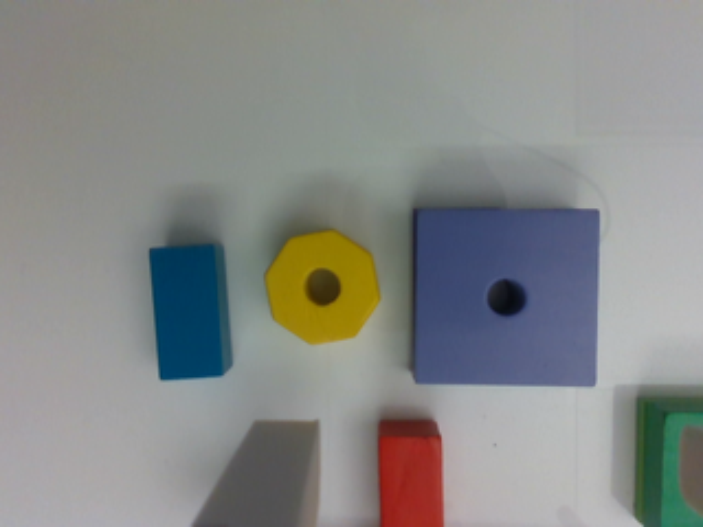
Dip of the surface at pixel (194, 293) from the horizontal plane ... 2 degrees
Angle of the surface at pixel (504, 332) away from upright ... 90 degrees
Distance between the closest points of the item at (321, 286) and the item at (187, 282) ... 0.02 m
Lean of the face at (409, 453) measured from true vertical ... 89 degrees
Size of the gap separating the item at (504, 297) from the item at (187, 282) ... 0.08 m
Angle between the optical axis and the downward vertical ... 2 degrees
